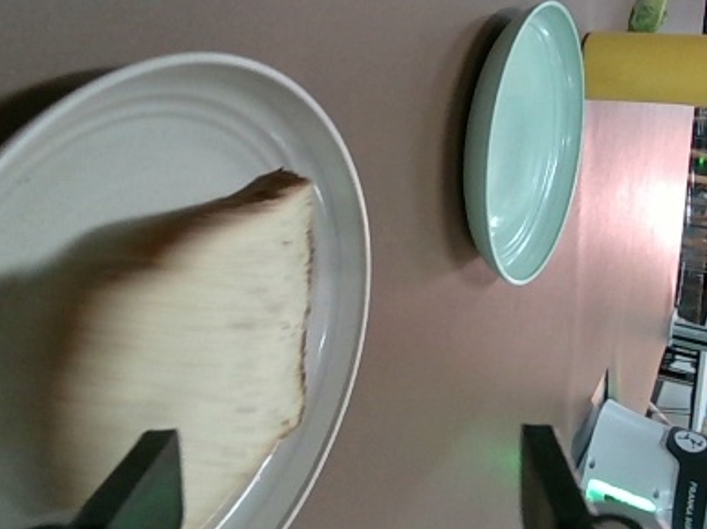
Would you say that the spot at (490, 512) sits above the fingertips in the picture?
No.

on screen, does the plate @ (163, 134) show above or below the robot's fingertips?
The plate @ (163, 134) appears above the robot's fingertips in the photo.

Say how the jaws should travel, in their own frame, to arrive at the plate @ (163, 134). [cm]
Along the gripper's own axes, the plate @ (163, 134) is offset from the fingertips by 6.7 cm left, 7.2 cm up and 7.4 cm forward.

